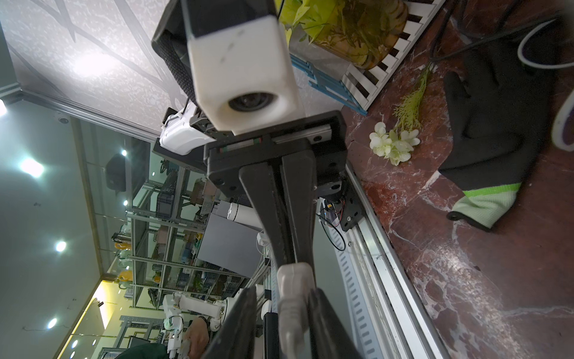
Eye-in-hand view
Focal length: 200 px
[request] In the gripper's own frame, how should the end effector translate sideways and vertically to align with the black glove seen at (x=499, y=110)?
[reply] 27.2 cm right; 4.9 cm up
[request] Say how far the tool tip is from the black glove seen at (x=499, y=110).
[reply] 34.2 cm
